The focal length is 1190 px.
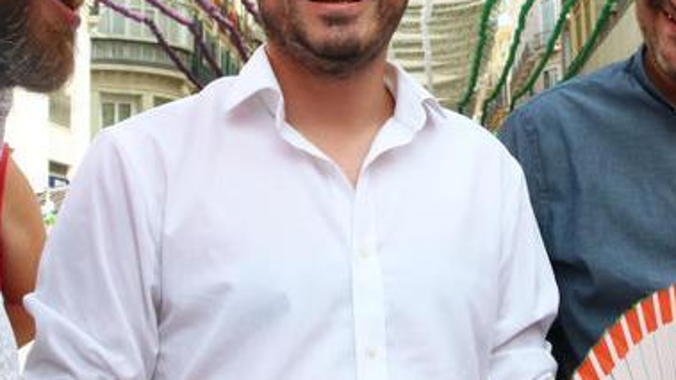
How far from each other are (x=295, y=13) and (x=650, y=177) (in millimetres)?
930

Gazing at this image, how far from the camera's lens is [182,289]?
6.93ft

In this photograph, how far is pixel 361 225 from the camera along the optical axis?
2174 millimetres

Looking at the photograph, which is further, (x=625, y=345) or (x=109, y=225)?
(x=109, y=225)

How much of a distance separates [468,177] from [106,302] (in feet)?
2.33

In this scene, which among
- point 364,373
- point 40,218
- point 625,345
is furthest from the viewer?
point 40,218

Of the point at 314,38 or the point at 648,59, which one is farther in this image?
the point at 648,59

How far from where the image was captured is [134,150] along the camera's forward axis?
2.22m

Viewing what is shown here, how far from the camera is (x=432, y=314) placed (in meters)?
2.14

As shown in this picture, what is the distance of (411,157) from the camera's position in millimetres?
2326

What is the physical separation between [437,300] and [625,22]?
9.20 meters

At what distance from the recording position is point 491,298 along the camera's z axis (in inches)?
88.1

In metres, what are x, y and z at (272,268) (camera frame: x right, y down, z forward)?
(-0.11, 0.14, 2.11)

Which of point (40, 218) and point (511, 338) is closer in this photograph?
point (511, 338)

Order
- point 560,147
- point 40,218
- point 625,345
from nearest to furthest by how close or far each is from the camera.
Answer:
1. point 625,345
2. point 560,147
3. point 40,218

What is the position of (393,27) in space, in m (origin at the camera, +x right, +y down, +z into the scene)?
(0.11, -0.32, 2.35)

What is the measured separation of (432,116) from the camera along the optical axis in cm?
243

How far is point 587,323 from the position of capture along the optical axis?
2.59 meters

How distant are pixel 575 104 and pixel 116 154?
1.15 m

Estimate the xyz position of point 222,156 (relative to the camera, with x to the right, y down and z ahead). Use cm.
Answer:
(-21, -6, 225)

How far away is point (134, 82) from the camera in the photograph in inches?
1592

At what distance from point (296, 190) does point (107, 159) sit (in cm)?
34

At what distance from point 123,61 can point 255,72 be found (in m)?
38.2
